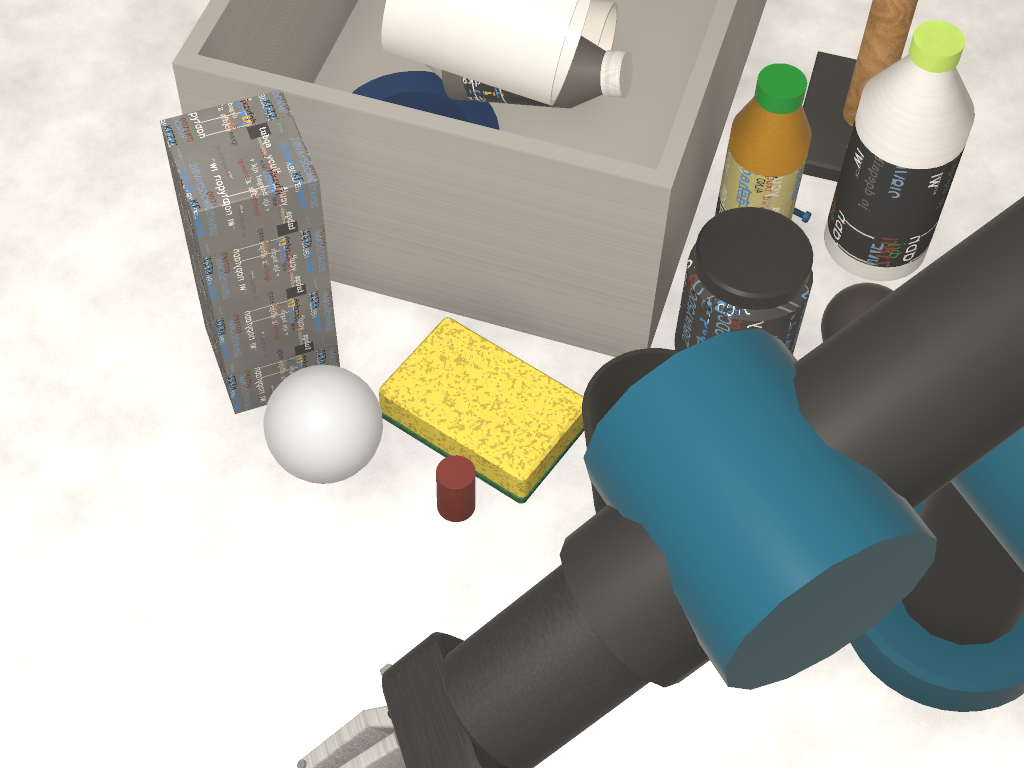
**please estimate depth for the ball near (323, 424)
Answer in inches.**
37.6

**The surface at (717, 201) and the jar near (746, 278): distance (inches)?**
5.7

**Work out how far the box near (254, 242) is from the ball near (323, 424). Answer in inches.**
4.5

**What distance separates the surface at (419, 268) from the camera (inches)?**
41.5

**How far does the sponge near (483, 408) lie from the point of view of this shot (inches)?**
39.6

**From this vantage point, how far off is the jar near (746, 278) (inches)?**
38.3

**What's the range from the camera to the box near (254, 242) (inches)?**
35.9

